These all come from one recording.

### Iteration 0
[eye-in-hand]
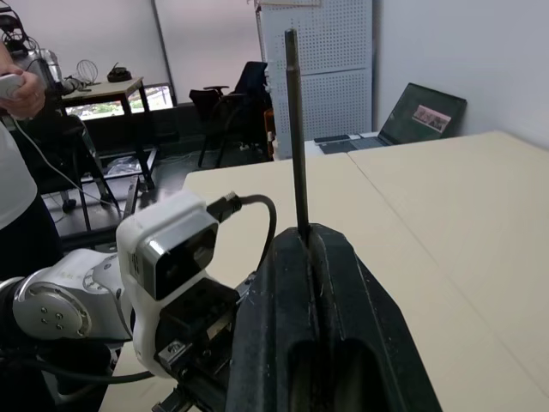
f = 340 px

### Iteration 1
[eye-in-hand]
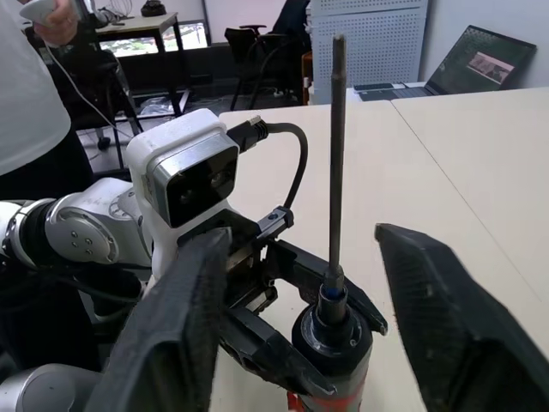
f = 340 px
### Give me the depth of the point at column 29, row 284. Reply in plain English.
In this image, the depth of the point at column 29, row 284 is roughly 30.0 cm.

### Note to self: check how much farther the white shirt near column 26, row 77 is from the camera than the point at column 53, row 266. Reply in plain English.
In this image, the white shirt near column 26, row 77 is behind the point at column 53, row 266 by roughly 38.5 cm.

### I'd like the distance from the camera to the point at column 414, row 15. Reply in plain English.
By my estimate, the point at column 414, row 15 is 115.6 cm from the camera.

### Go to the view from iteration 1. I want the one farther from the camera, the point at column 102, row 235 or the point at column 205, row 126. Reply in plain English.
Of the point at column 102, row 235 and the point at column 205, row 126, the more distant from the viewpoint is the point at column 102, row 235.

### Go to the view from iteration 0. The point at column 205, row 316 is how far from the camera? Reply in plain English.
The distance from the camera to the point at column 205, row 316 comes out to 18.6 cm.

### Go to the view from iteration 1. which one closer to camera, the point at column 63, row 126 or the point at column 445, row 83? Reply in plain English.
Between the point at column 63, row 126 and the point at column 445, row 83, the one more in the foreground is the point at column 63, row 126.

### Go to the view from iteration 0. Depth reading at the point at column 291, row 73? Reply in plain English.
The point at column 291, row 73 has a depth from the camera of 8.0 cm.

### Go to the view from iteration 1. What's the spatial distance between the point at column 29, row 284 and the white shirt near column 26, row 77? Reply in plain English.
The point at column 29, row 284 and the white shirt near column 26, row 77 are 55.8 cm apart.

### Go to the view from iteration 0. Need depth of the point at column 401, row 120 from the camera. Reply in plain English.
By my estimate, the point at column 401, row 120 is 103.1 cm from the camera.

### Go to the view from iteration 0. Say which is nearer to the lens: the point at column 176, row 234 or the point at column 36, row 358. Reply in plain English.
From the camera's viewpoint, the closer of the point at column 176, row 234 and the point at column 36, row 358 is the point at column 176, row 234.

